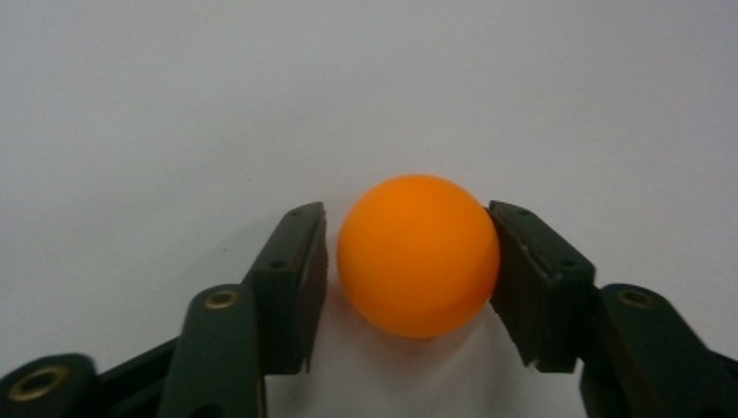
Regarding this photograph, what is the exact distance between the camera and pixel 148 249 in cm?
10.6

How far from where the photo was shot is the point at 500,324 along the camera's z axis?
109mm

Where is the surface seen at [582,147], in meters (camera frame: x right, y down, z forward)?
(0.086, -0.025, 0.153)

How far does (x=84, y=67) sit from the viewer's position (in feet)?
0.455

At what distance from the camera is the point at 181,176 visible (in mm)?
120

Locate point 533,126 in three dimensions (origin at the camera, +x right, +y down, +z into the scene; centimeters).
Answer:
(6.8, -3.4, 15.5)

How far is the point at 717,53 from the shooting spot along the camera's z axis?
205 millimetres

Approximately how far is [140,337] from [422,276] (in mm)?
75

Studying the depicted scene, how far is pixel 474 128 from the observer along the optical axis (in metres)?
0.150

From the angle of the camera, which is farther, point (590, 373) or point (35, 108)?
point (35, 108)

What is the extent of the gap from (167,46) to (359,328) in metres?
0.134

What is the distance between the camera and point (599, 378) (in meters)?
0.064

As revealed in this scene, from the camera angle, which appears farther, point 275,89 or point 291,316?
point 275,89

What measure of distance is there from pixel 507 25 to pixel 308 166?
5.37 inches

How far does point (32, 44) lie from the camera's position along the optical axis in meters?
0.141

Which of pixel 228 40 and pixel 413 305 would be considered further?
pixel 228 40

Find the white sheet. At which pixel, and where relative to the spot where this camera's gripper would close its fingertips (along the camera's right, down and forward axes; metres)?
(173, 105), offset (-0.080, -0.045, 0.021)

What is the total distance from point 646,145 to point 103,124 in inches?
8.24
